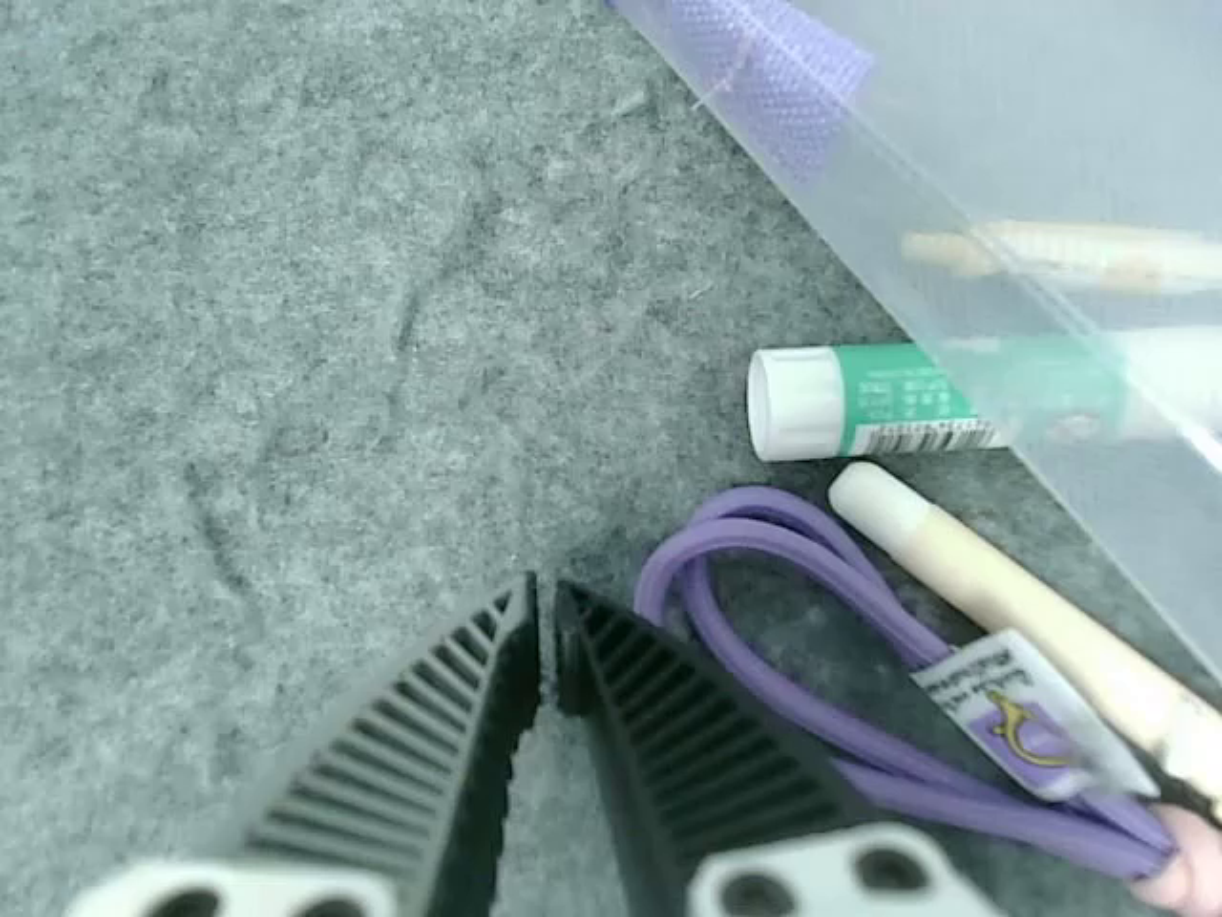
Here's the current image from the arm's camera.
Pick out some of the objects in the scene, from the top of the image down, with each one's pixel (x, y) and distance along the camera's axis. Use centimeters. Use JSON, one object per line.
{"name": "beige marker pen", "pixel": [1161, 717], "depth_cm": 13.6}
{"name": "purple cord loop", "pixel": [1106, 831], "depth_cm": 13.4}

